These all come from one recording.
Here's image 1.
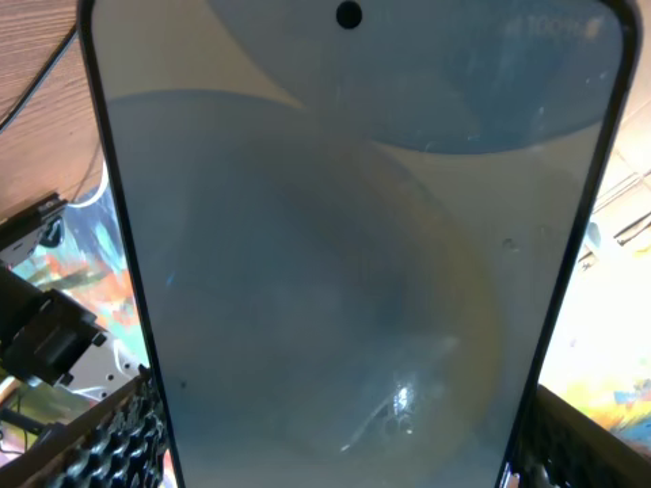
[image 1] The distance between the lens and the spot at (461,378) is 8 centimetres.
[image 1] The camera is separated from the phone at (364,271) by 7 centimetres.
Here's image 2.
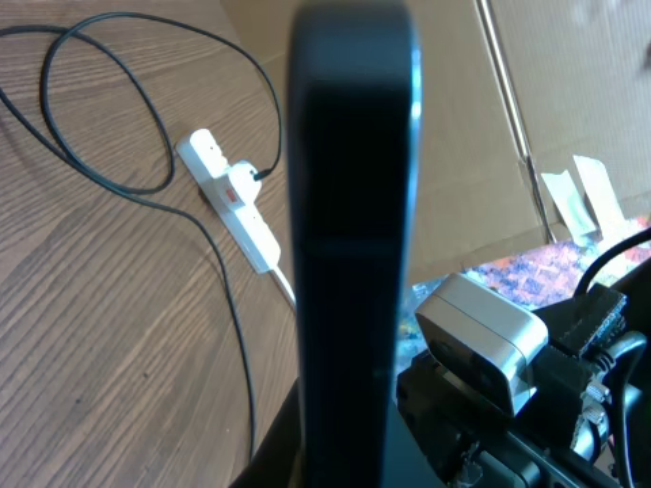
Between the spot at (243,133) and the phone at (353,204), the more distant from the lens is the spot at (243,133).
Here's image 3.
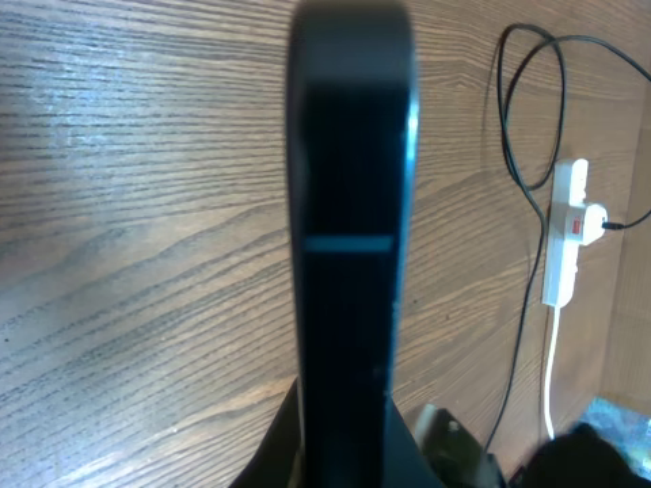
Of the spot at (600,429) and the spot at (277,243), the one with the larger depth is the spot at (600,429).
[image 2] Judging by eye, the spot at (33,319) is 32 centimetres from the camera.
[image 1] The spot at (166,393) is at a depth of 9 centimetres.
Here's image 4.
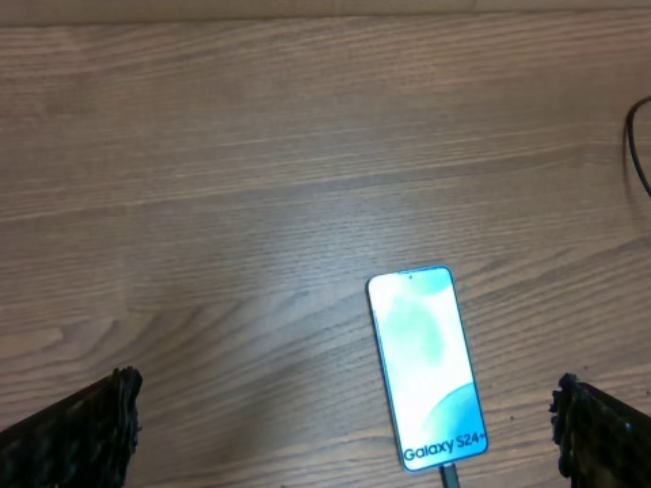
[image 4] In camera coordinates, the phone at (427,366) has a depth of 36 centimetres.
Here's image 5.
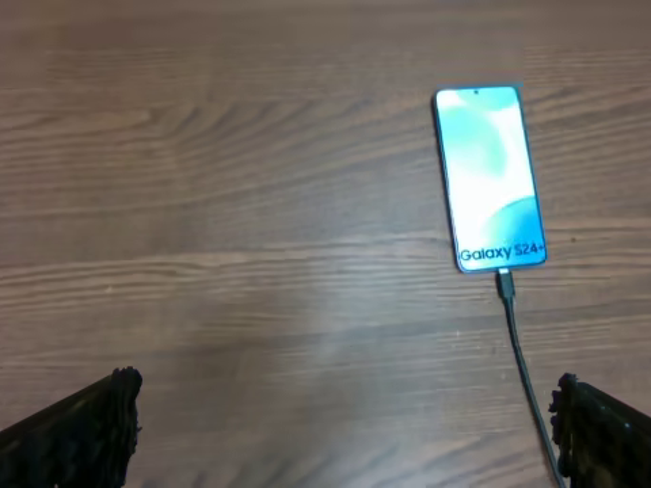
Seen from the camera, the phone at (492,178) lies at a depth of 36 centimetres.
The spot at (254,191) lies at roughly 36 centimetres from the camera.
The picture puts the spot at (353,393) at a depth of 34 centimetres.
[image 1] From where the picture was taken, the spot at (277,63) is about 6 centimetres away.
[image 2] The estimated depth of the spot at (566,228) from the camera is 94 centimetres.
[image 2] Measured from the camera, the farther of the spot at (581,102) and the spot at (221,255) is the spot at (581,102).
